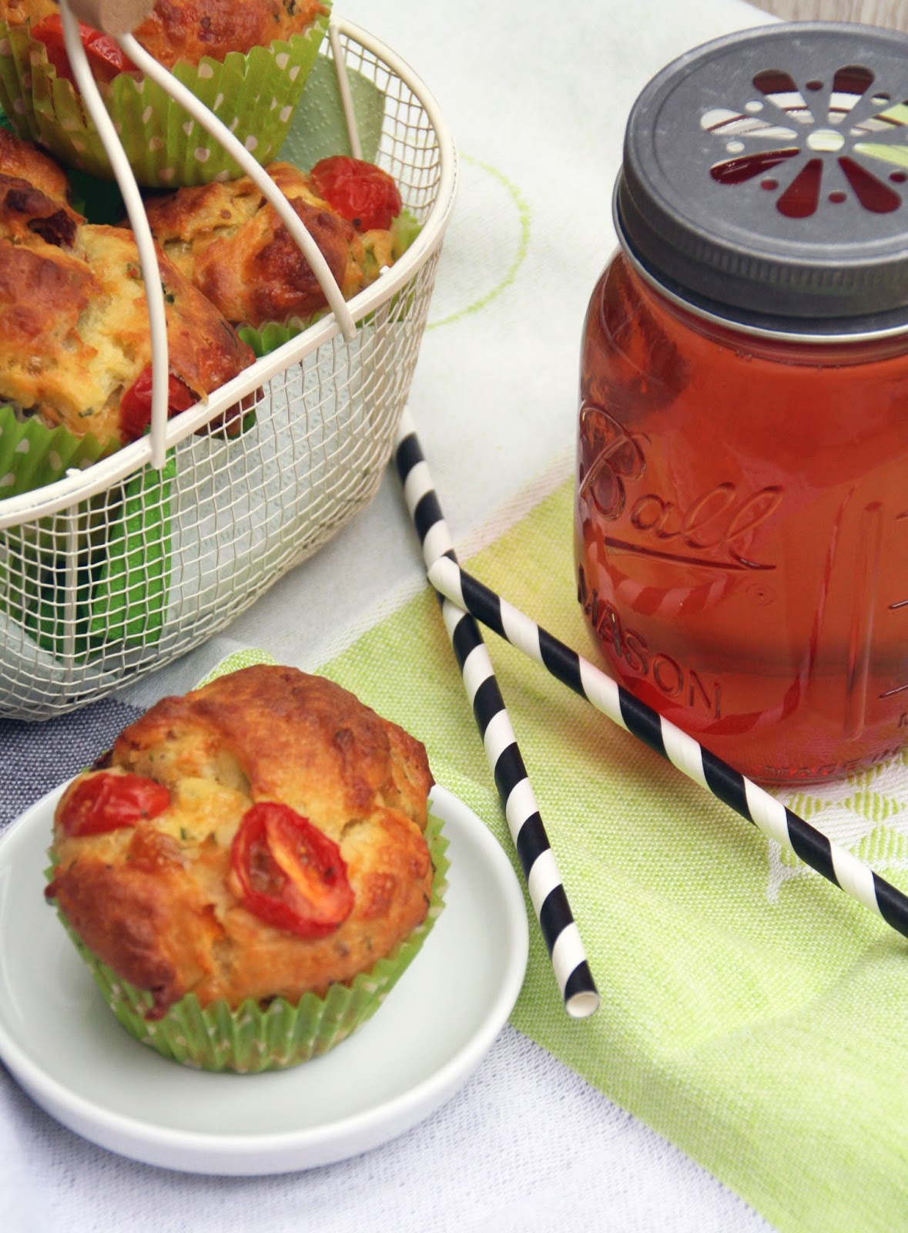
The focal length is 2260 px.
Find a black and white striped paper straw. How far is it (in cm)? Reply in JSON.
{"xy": [498, 743], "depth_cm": 48.5}
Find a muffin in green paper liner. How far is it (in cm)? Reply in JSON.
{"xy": [249, 869], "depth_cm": 39.9}
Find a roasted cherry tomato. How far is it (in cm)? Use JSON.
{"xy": [289, 872], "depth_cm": 39.8}
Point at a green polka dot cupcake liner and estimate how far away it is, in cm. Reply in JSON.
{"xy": [275, 1017], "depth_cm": 40.0}
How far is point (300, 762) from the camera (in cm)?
41.5
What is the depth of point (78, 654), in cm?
48.7
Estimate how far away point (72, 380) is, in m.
0.455
